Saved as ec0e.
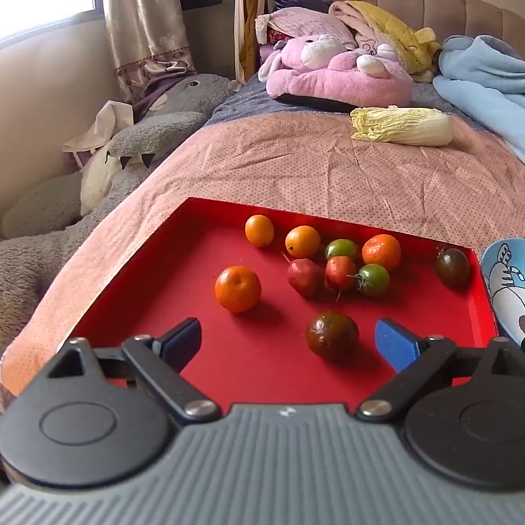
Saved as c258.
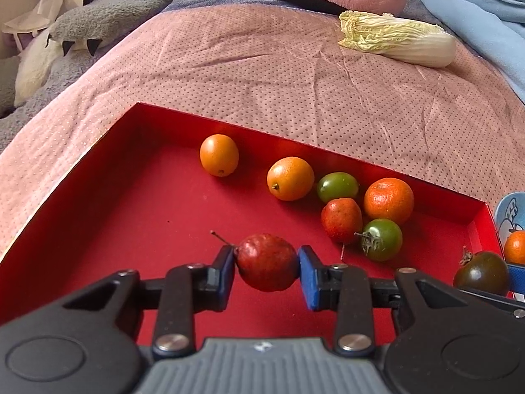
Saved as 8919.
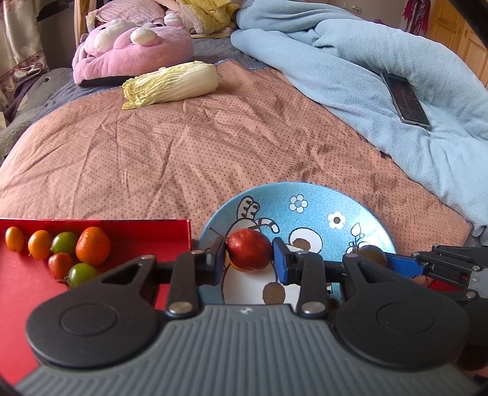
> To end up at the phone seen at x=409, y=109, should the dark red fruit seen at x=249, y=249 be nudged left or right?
Right.
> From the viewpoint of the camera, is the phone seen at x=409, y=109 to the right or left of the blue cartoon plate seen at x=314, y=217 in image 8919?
Right.
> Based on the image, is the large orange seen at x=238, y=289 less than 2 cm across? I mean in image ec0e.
No.
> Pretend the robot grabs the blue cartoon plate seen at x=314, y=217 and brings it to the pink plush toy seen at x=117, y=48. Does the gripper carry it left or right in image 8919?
Left.
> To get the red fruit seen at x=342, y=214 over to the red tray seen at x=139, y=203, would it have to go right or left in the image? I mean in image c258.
Left.
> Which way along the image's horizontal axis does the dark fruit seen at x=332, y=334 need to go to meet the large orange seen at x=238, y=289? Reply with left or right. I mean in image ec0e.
Left.
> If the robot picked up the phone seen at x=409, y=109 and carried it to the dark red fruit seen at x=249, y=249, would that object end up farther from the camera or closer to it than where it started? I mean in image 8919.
Closer.
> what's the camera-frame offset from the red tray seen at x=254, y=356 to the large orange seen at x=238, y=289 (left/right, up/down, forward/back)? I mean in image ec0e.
Left: 1.3 cm; up: 5.3 cm; forward: 1.3 cm.
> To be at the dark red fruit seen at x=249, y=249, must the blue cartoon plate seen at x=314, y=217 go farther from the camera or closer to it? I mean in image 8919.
Closer.
